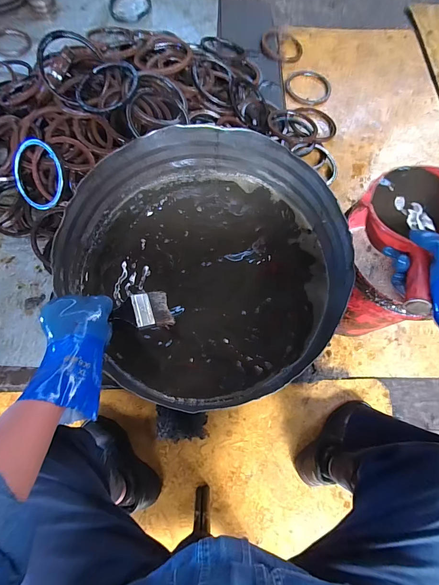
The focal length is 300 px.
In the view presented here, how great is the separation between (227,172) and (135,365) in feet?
1.716

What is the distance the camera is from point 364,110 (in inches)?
48.75

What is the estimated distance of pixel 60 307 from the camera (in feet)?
1.544

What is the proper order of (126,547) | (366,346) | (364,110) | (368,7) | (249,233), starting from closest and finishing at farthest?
(126,547)
(249,233)
(366,346)
(364,110)
(368,7)

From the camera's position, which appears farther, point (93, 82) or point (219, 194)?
point (93, 82)

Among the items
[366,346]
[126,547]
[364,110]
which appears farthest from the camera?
[364,110]

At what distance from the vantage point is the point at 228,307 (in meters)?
0.658

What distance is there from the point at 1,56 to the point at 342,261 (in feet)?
5.612

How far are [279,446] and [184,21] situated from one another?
5.990ft

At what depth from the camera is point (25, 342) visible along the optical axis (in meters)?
0.880

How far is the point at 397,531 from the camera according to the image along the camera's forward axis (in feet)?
1.299

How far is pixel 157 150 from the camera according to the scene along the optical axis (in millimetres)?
684

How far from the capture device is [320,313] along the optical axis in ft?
2.146

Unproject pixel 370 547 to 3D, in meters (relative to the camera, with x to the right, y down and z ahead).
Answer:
(0.205, 0.346, 0.404)

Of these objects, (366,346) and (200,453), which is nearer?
(200,453)

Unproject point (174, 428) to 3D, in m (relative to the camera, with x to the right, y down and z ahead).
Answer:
(-0.118, 0.356, 0.778)

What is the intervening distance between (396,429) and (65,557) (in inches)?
22.80

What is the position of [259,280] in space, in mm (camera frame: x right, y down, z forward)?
(91, -27, 676)

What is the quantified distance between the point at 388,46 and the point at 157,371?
5.707 feet

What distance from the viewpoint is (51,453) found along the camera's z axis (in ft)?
1.406

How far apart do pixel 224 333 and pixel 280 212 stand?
333 mm

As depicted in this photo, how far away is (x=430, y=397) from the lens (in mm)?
857

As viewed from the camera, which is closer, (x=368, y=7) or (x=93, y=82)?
(x=93, y=82)
